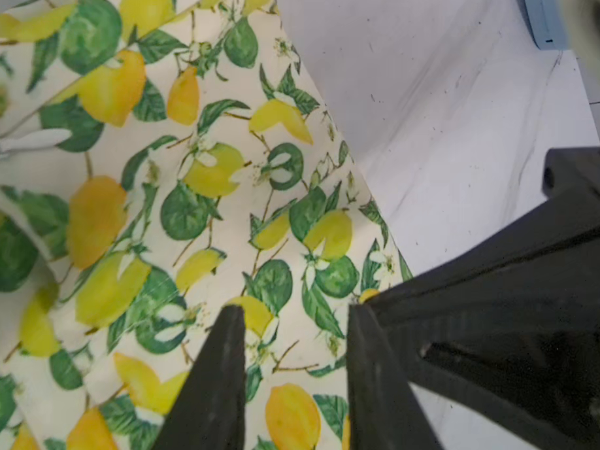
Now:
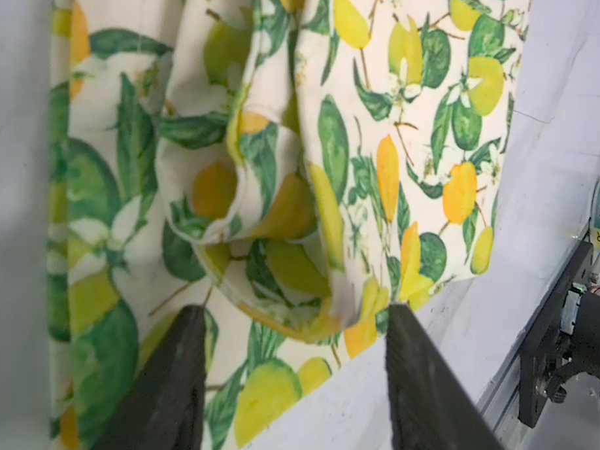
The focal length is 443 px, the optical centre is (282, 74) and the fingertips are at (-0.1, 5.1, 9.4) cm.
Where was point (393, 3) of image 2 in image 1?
[199, 326]
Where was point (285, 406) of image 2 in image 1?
out of view
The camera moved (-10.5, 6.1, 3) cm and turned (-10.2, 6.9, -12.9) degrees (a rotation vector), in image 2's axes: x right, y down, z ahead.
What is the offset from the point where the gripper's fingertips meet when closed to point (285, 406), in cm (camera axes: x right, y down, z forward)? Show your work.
In image 1: out of view, so can't triangulate
Estimated depth ≈ 13.0 cm
Right of the camera ≈ 0.0 cm
Down from the camera ≈ 9.1 cm
Offset = (right, down, depth) - fingertips = (0.0, 9.1, 13.0) - (-0.1, 5.1, 9.4) = (0.1, 4.0, 3.6) cm
Would the fingertips close on that exact spot? no
